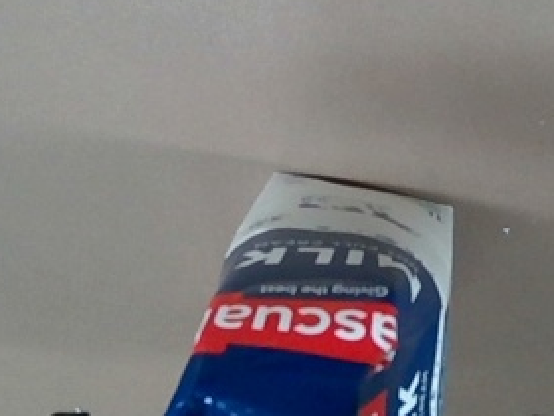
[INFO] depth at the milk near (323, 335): 148 mm
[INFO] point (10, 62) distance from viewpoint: 321 mm
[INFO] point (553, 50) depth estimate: 282 mm
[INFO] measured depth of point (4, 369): 359 mm
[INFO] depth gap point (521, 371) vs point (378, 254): 128 mm
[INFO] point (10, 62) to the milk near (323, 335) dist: 225 mm
